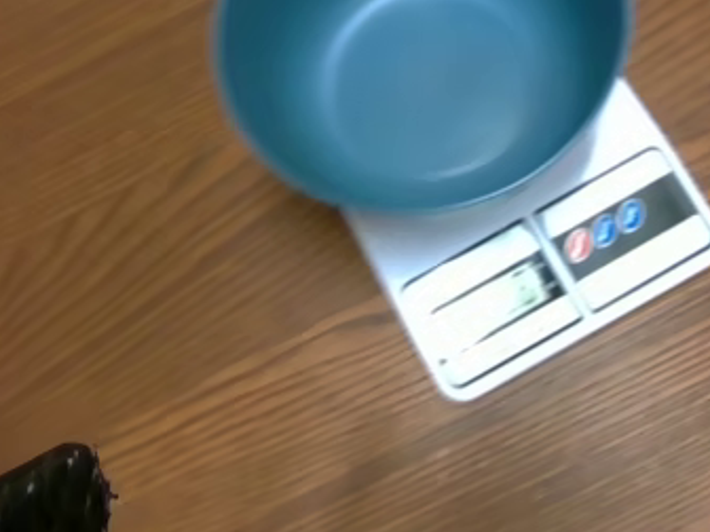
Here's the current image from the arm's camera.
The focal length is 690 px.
**Question:** Order the point at (620,364) and the point at (151,311) by distance to the camera: which is closest?
**Answer:** The point at (620,364)

**Question:** Say the depth of the point at (239,157). Answer in centimetres. Round it. Say it as you would aloud.
**Answer:** Thirty-nine centimetres

**Question:** Could you tell me how far apart the point at (239,157) and the point at (552,368) really are in centimetres? Round it. Say it as you would aloud.
**Answer:** Twenty centimetres

**Question:** depth from camera for the point at (341,507)
Answer in centimetres. Round it. Say it as you would aloud.
**Answer:** Thirty-three centimetres

**Question:** Estimate the distance that separates the point at (341,507) and the point at (406,11). Answer in centimetres. Round it. Say it as you would aloud.
**Answer:** Twenty-four centimetres

